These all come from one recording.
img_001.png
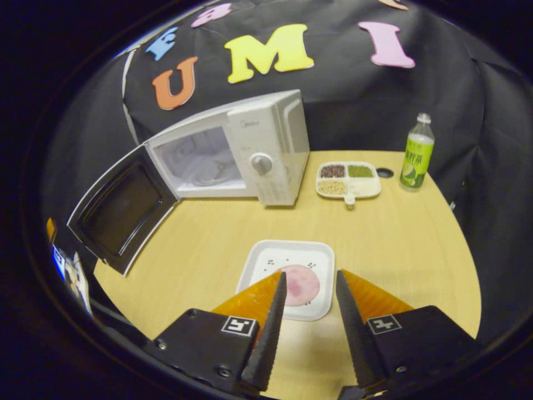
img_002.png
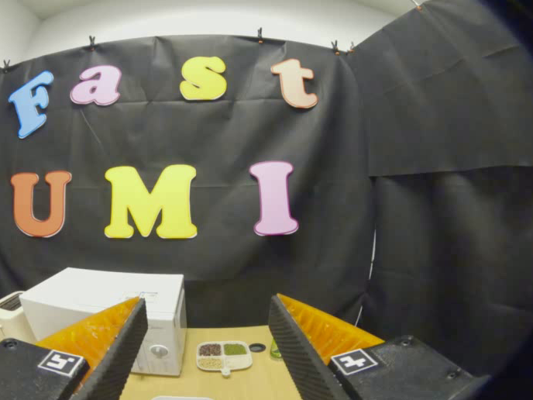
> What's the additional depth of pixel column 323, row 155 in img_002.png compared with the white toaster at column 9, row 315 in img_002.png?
71.0 cm behind.
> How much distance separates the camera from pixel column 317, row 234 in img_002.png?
Roughly 97.8 cm from the viewpoint.
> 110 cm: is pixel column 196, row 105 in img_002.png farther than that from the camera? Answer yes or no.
No.
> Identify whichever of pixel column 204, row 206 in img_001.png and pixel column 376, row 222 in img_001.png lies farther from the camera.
Pixel column 204, row 206 in img_001.png, I'd say.
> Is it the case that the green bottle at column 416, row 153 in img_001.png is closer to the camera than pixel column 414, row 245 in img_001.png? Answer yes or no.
No.
